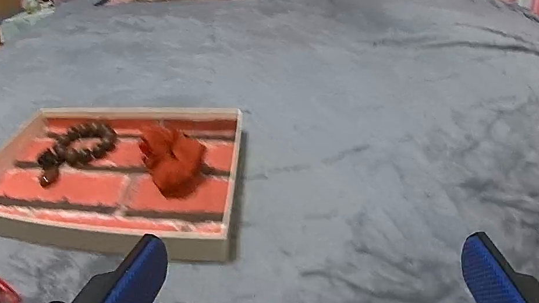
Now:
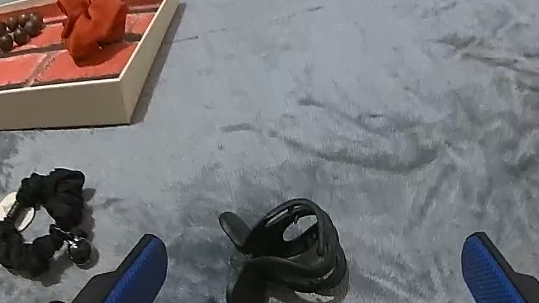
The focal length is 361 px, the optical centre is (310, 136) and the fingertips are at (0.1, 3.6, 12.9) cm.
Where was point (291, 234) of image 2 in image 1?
out of view
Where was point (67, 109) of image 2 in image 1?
[176, 250]
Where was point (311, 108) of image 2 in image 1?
[365, 256]
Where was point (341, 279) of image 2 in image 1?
out of view
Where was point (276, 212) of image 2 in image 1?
out of view
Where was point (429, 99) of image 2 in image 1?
[451, 243]
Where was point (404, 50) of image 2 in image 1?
[434, 196]
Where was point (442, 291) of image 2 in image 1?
out of view
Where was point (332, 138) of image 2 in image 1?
[381, 281]
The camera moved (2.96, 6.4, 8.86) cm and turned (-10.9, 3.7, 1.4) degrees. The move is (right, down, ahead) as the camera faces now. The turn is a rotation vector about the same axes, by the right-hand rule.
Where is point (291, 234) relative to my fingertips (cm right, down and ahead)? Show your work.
In image 1: out of view, so can't triangulate
Estimated depth: about 17.1 cm
Right of the camera: about -1.0 cm
Down from the camera: about 4.8 cm
Offset = (right, down, depth) - fingertips = (-1.0, 4.8, 17.1) - (0.1, 3.6, 12.9) = (-1.1, 1.2, 4.2) cm
Between the fingers? no
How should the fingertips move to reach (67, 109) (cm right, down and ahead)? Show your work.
In image 1: (176, 250)
Lens distortion: too large to triangulate
Estimated depth: about 20.1 cm
Right of the camera: about -16.3 cm
Down from the camera: about -1.8 cm
Offset = (right, down, depth) - fingertips = (-16.3, -1.8, 20.1) - (0.1, 3.6, 12.9) = (-16.4, -5.4, 7.2) cm
Between the fingers? no
